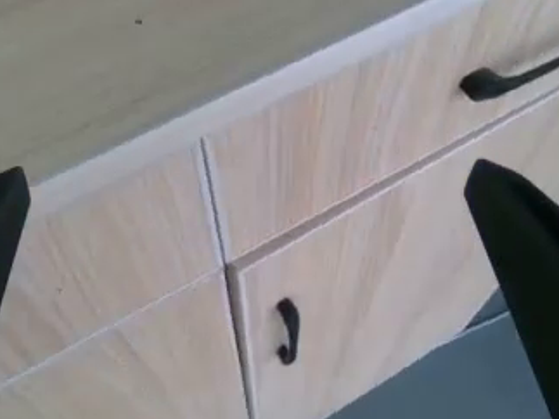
<question>What's the camera depth reading for point <506, 360>? Round it. Tell me briefly.</question>
<answer>The distance from the camera to point <506, 360> is 1.15 metres.</answer>
<question>How far away from the viewer does point <367, 416> sit? Round it. Tell me briefly.</question>
<answer>In camera coordinates, point <367, 416> has a depth of 1.07 metres.</answer>
<question>what is distance of point <506, 333> to the camera
Round it. Answer in a sentence.</question>
<answer>The distance between the camera and point <506, 333> comes out to 1.19 metres.</answer>
<question>Could you tell me how far apart point <421, 407> and point <499, 360> really are? Round it. Tell me briefly.</question>
<answer>As the crow flies, point <421, 407> to point <499, 360> is 0.19 metres.</answer>
<question>Estimate the camera's range to point <535, 414>. Round it. Tell me briefly.</question>
<answer>Point <535, 414> appears at a camera distance of 1.11 metres.</answer>
